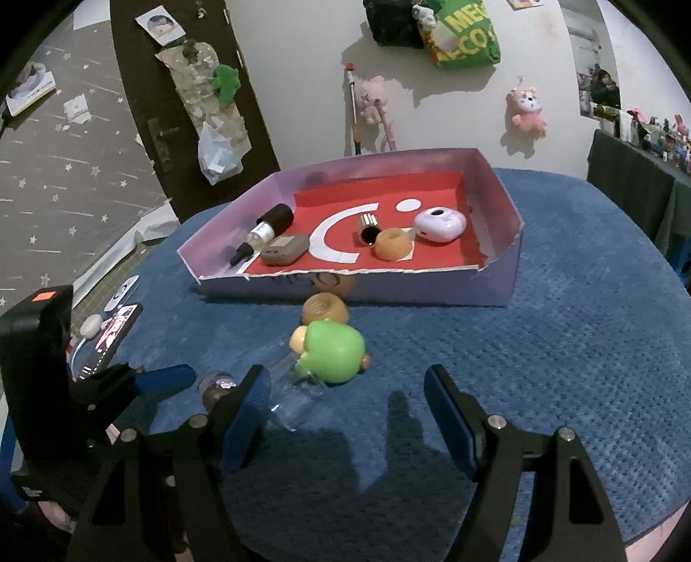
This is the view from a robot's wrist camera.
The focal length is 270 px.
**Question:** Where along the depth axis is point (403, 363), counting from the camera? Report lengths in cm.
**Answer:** Roughly 16.4 cm

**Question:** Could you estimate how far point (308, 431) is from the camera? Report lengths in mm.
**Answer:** Roughly 145 mm

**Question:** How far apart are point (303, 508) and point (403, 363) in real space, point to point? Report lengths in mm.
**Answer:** Roughly 108 mm

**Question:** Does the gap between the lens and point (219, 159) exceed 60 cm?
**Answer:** Yes

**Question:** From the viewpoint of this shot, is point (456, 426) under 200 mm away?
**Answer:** Yes

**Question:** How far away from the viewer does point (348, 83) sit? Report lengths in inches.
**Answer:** Roughly 39.3 in

